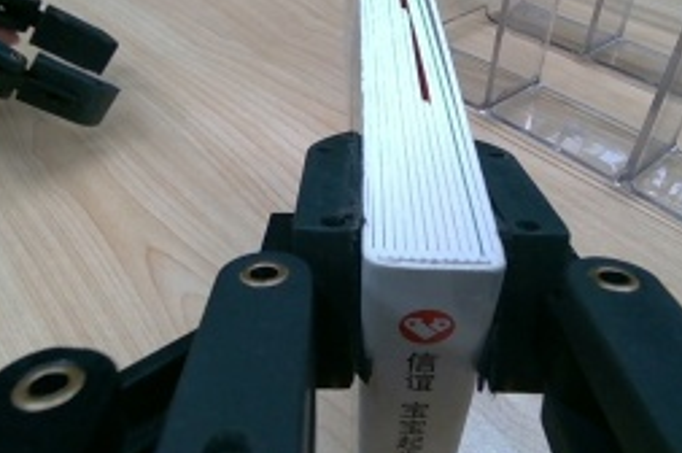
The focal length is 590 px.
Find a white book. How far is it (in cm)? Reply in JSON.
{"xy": [432, 244], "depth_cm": 7.4}
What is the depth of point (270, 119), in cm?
31.4
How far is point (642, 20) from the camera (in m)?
0.411
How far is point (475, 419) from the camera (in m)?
0.183
